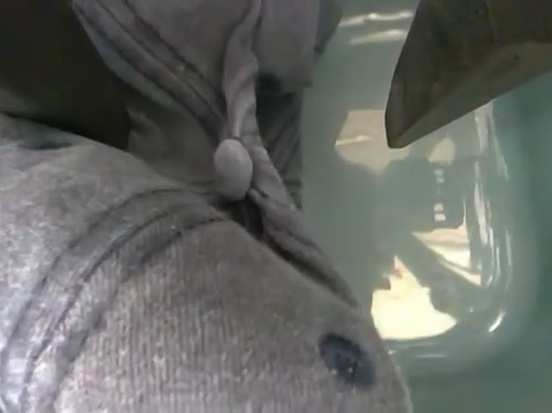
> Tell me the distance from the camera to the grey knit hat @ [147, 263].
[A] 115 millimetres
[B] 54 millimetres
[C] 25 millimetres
B
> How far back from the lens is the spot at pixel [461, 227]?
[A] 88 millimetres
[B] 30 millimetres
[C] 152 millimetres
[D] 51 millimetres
C
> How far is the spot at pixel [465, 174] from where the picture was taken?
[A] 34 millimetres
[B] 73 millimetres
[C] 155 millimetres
C
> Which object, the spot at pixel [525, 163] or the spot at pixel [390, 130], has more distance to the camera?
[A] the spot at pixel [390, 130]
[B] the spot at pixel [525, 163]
B
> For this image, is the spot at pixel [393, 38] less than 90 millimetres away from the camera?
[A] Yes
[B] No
B
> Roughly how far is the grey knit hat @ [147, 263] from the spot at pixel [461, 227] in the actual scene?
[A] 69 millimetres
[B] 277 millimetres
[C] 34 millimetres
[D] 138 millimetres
D
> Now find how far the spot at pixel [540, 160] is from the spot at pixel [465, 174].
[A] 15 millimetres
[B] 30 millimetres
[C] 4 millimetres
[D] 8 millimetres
B
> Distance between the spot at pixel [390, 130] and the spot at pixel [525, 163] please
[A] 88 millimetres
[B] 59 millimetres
A
